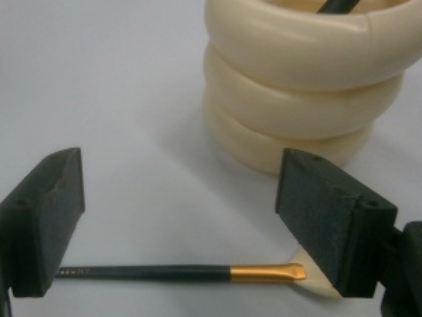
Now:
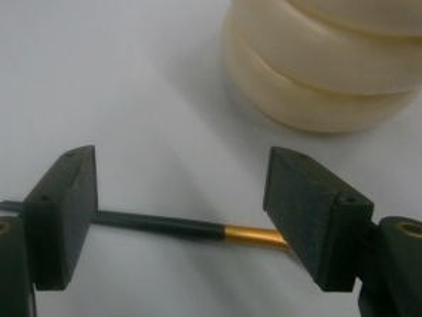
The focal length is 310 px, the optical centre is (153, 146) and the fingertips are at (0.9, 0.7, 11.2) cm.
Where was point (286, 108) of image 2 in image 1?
[266, 158]
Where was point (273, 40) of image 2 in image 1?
[244, 106]
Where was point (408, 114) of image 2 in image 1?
[364, 157]
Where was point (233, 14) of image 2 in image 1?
[209, 91]
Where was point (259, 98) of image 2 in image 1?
[242, 153]
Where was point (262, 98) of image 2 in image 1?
[244, 153]
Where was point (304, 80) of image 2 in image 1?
[275, 133]
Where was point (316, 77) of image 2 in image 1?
[284, 129]
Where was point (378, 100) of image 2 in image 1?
[338, 142]
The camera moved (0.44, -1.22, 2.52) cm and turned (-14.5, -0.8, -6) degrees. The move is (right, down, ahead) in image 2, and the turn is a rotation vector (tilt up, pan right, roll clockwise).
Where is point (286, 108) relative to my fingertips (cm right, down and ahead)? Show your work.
In image 1: (266, 158)
Lens distortion: small
Without the rotation = (266, 158) rotated by (14.5, 0.8, 6) degrees = (275, 91)
Disparity in y = 91 − 108 = -17 px
Pixels from centre = 91 − 146 = -55 px
Depth = (focal length × move down − pixels from centre × move ahead) ÷ disparity = (310 × (-1.22) − (-55) × 2.52) ÷ (-17) = (-378.2 − (-138.6)) ÷ (-17) = -239.6 ÷ (-17) = 14.1 cm
Right of the camera = (x − centre x) × depth ÷ focal length = (286 − 153) × 14.1 ÷ 310 = 6.0 cm
Down from the camera = (y − centre y) × depth ÷ focal length = (108 − 146) × 14.1 ÷ 310 = -1.7 cm
Offset = (right, down, depth) − fingertips = (6.0, -1.7, 14.1) − (0.9, 0.7, 11.2) = (5.1, -2.4, 2.9) cm
Would the fingertips close on that exact spot? no
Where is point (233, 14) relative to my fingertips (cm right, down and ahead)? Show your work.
In image 1: (209, 91)
Lens distortion: small
Without the rotation = (209, 91) rotated by (14.5, 0.8, 6) degrees = (228, 11)
Disparity in x = 228 − 233 = -5 px, too small to triangulate
Estimated depth ≈ 15.7 cm
Right of the camera = (x − centre x) × depth ÷ focal length = (233 − 153) × 15.7 ÷ 310 = 4.1 cm
Down from the camera = (y − centre y) × depth ÷ focal length = (14 − 146) × 15.7 ÷ 310 = -6.7 cm
Offset = (right, down, depth) − fingertips = (4.1, -6.7, 15.7) − (0.9, 0.7, 11.2) = (3.2, -7.4, 4.5) cm
Would the fingertips close on that exact spot? no
